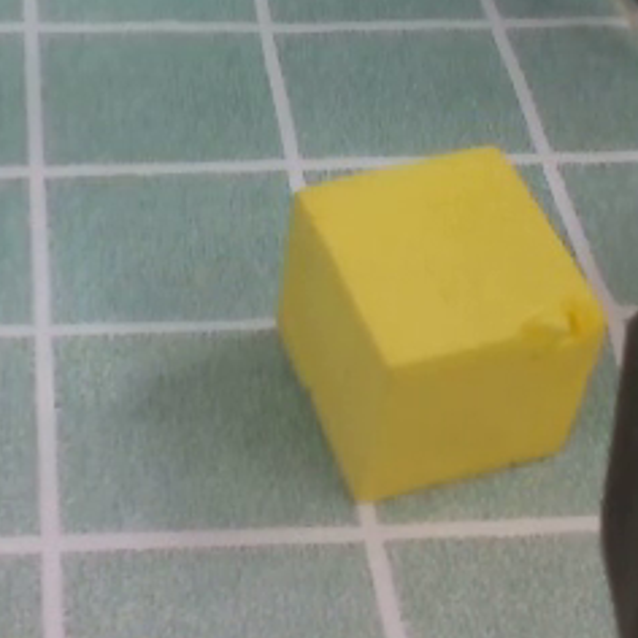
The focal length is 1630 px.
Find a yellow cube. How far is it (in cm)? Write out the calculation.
Pixel: (436, 320)
Edges: (401, 164), (481, 473)
Size in pixels = √((481 − 401)² + (473 − 164)²) = 319 px
Physical size ≈ 4.8 cm
Distance = focal length × physical size ÷ size in pixels = 1630 × 4.8 ÷ 319 = 24.5 cm
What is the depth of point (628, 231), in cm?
29.1
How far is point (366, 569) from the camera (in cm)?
23.9
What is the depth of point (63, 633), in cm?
23.0
